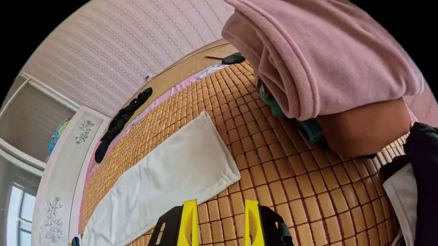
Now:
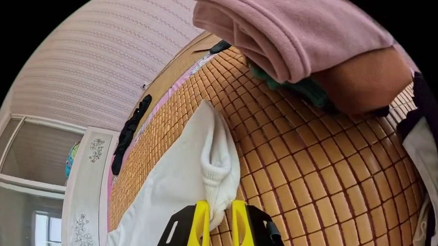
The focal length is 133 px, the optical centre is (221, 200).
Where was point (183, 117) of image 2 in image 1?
[181, 120]
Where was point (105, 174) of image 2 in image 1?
[86, 159]
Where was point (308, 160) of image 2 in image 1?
[294, 188]
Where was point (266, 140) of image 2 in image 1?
[259, 162]
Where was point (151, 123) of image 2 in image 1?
[146, 117]
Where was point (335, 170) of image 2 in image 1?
[317, 200]
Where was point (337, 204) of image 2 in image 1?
[316, 230]
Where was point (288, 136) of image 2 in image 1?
[280, 162]
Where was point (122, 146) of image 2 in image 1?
[110, 133]
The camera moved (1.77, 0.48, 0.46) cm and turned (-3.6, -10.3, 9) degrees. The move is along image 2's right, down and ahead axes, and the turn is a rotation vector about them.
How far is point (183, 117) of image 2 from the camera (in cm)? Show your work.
In image 1: (181, 120)
Lens distortion: too large to triangulate
Depth by eye: about 33.4 cm
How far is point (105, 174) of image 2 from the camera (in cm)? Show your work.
In image 1: (86, 159)
Lens distortion: too large to triangulate
Depth by eye: about 104.8 cm
